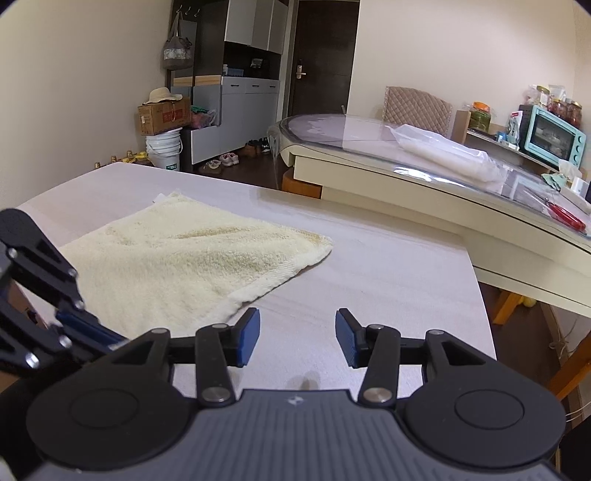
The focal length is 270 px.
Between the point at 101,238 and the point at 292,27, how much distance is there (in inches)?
144.73

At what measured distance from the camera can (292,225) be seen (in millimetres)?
356

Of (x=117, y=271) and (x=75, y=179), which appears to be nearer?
(x=117, y=271)

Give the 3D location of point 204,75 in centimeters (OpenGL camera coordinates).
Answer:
(-90.0, 162.6, -212.8)

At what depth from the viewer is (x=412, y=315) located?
23.2cm

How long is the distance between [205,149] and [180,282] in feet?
7.932

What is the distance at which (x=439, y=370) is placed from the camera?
61 mm

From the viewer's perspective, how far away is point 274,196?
17.21 inches

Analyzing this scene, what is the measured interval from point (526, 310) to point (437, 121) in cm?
124.5

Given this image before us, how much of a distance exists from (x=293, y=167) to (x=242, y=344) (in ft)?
1.258

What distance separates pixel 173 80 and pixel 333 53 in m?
1.977

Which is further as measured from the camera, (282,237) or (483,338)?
(282,237)

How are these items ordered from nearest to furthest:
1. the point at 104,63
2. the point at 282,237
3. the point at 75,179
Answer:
the point at 282,237, the point at 75,179, the point at 104,63

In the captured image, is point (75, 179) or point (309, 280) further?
point (75, 179)

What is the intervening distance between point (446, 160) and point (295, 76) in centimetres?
347.0

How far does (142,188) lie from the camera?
1.404 feet

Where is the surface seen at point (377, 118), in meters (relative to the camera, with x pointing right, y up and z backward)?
(0.535, 0.867, -1.656)

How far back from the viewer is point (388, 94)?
1442 mm

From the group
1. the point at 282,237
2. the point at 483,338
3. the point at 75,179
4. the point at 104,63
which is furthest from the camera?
the point at 104,63

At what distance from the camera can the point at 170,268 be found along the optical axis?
0.253m

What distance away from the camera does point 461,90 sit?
131.9 centimetres

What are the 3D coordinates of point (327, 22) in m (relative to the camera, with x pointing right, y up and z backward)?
(0.366, 2.823, -2.571)

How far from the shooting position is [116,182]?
1.463 ft
